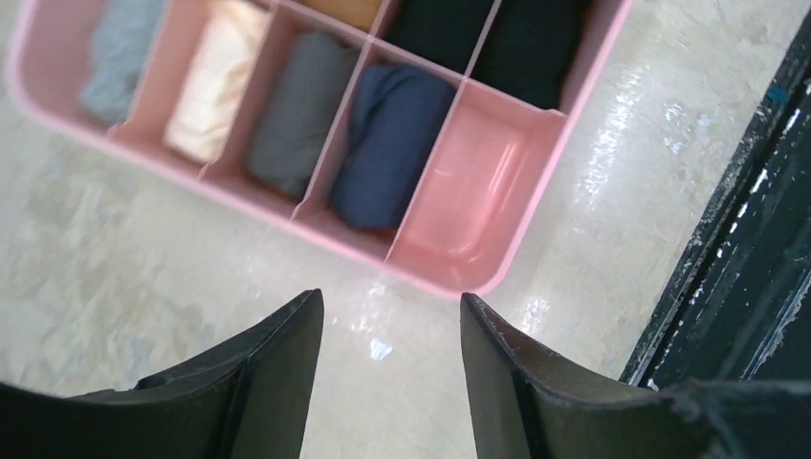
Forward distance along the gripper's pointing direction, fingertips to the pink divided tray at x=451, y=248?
11.8 centimetres
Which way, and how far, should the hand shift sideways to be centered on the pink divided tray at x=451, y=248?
3.8 centimetres right
